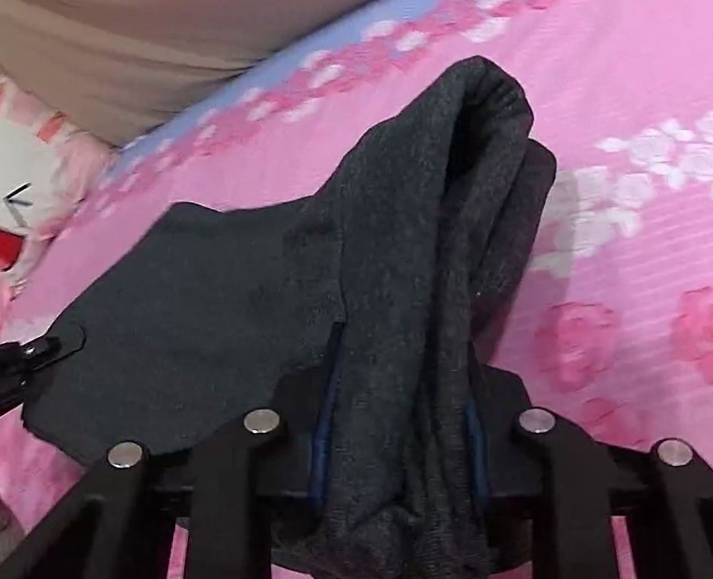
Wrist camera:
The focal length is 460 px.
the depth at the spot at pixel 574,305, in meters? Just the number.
0.168
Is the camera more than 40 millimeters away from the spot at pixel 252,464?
yes
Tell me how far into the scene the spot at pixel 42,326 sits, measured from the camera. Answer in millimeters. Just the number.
526
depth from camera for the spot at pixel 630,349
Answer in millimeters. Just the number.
145
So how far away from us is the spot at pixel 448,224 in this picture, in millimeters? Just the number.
126
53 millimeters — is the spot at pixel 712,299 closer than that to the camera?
no
